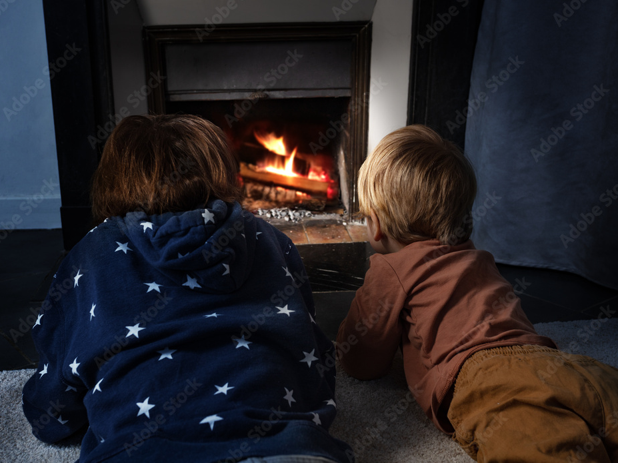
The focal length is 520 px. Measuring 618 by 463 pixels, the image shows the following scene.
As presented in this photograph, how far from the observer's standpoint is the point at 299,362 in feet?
2.87

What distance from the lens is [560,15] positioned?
166 cm

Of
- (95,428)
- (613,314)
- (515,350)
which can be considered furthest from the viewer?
(613,314)

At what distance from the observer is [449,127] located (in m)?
1.95

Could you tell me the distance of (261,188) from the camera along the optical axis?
105 inches

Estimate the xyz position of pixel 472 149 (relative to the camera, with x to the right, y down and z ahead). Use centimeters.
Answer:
(62, -31, 196)

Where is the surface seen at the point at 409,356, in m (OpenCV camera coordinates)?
(0.21, 0.26, 1.09)

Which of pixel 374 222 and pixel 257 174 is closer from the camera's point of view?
pixel 374 222

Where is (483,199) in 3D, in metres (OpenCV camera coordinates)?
(0.64, -0.12, 1.91)

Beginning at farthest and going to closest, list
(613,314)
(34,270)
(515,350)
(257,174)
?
(257,174)
(34,270)
(613,314)
(515,350)

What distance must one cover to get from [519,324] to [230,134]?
6.12ft

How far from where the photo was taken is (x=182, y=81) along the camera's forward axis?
2192 mm

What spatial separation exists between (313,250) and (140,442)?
55.7 inches

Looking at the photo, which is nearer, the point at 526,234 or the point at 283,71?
the point at 526,234

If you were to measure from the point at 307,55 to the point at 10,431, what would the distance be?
5.78 ft

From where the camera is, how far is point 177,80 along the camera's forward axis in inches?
86.1

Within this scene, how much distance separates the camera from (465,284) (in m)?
0.97

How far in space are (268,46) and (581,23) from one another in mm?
1168

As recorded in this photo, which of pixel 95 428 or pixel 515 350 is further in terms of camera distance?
pixel 515 350

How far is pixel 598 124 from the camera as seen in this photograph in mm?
1679

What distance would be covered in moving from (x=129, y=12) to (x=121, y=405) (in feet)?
5.34

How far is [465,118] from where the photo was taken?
6.38ft

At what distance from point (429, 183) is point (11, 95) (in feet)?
6.65
